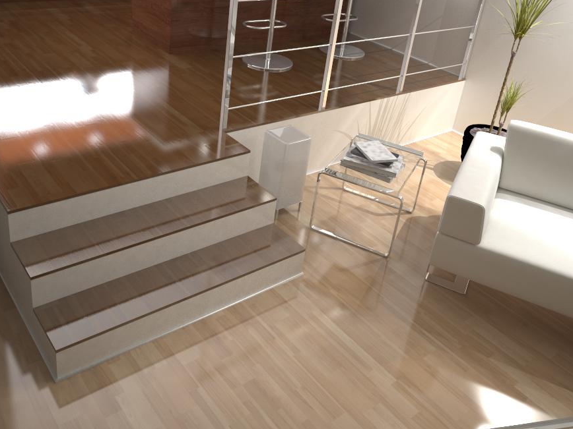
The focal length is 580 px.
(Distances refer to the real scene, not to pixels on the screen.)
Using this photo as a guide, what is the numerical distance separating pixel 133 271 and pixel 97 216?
30 centimetres

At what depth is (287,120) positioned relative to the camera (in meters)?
3.43

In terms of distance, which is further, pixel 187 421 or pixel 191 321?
pixel 191 321

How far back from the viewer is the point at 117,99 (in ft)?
10.9

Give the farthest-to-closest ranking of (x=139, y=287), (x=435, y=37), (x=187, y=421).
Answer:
(x=435, y=37), (x=139, y=287), (x=187, y=421)

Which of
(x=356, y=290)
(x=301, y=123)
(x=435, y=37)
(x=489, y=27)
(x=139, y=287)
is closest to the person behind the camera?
(x=139, y=287)

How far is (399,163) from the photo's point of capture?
3080mm

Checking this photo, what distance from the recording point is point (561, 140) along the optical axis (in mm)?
2938

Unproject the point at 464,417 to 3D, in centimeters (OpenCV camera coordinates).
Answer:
(67, 76, 235)

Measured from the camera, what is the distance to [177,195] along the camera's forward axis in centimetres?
282

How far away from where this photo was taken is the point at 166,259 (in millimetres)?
2635

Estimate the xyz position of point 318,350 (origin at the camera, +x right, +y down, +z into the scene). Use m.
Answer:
(0.13, 0.56, 2.53)

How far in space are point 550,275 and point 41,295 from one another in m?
2.10

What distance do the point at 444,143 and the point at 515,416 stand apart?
250cm

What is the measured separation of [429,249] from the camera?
10.7 ft

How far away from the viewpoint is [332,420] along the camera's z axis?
89.0 inches

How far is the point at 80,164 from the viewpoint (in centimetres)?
266

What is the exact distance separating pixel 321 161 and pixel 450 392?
5.85 ft

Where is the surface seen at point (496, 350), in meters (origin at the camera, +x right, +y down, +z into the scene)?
(0.91, 0.58, 2.68)

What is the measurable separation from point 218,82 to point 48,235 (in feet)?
5.69

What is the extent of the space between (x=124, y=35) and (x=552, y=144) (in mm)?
3179

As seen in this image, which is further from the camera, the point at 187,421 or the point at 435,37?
the point at 435,37
